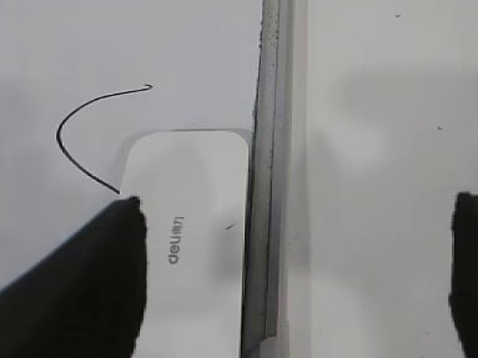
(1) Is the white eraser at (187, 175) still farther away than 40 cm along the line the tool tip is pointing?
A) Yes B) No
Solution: B
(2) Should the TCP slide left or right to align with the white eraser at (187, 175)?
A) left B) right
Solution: A
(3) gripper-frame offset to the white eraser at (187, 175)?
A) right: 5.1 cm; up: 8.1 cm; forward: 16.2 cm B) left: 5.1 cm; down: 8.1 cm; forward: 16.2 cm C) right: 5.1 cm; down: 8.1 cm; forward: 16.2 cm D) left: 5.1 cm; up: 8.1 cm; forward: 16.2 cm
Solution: B
